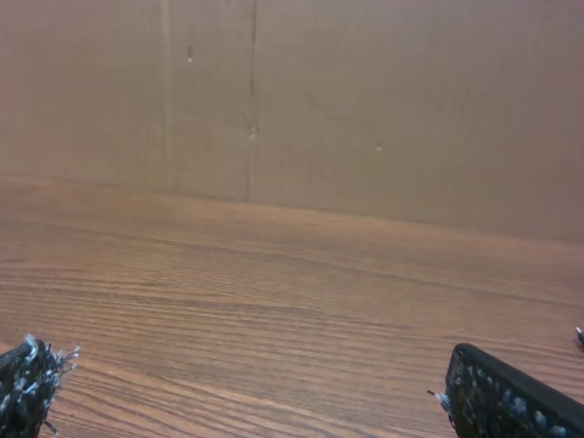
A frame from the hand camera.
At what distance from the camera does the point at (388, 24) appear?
Maybe 53 centimeters.
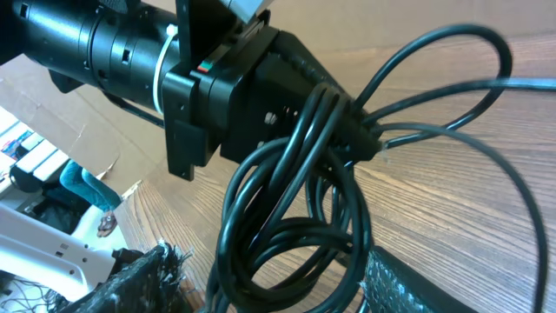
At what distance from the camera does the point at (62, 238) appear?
Maybe 35 centimeters.
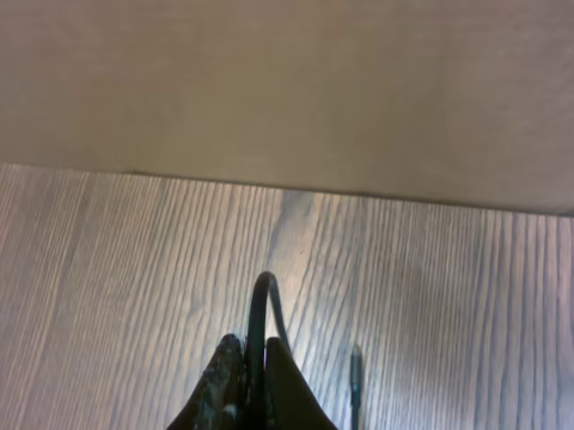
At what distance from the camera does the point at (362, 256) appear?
Maybe 32 centimeters.
